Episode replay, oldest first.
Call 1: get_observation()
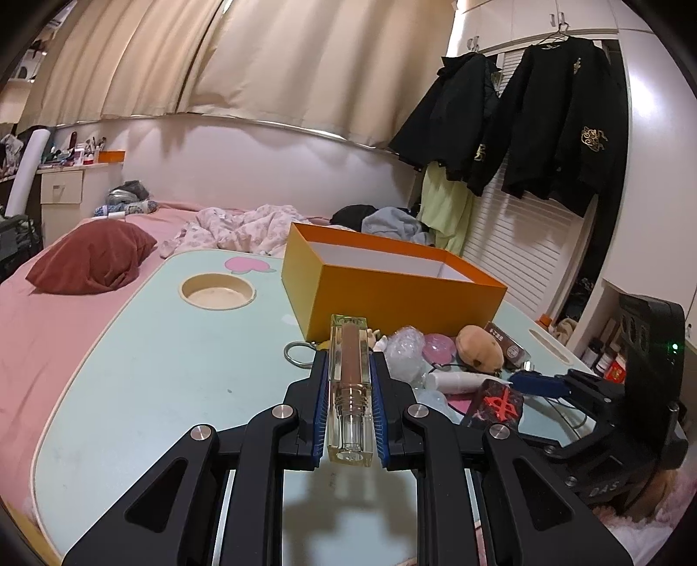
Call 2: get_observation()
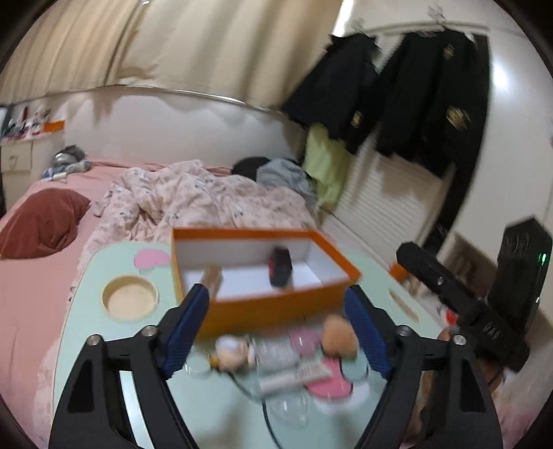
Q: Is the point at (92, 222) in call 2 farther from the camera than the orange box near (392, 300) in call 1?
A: yes
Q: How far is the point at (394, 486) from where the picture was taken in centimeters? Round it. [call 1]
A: 11 centimeters
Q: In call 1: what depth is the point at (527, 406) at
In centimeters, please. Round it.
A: 19 centimeters
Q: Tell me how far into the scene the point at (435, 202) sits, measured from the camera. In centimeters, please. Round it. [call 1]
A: 122 centimeters
